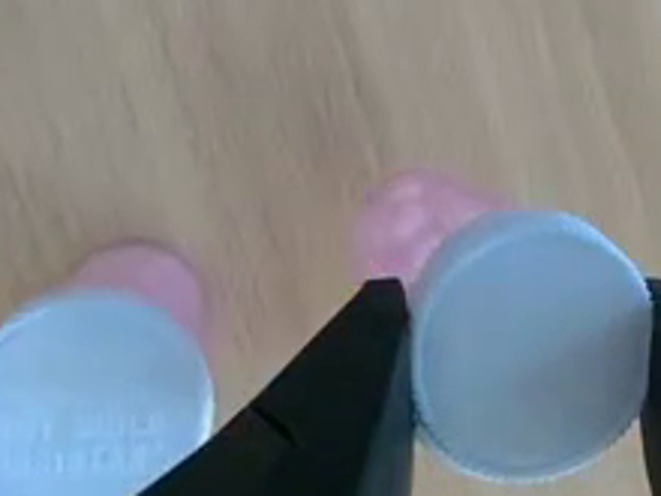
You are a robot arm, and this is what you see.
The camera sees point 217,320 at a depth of 168 millimeters.
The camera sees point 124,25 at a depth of 160 millimeters.
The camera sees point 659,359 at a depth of 90 millimeters.
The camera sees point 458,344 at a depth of 93 millimeters.
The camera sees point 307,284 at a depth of 169 millimeters.
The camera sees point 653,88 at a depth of 171 millimeters.
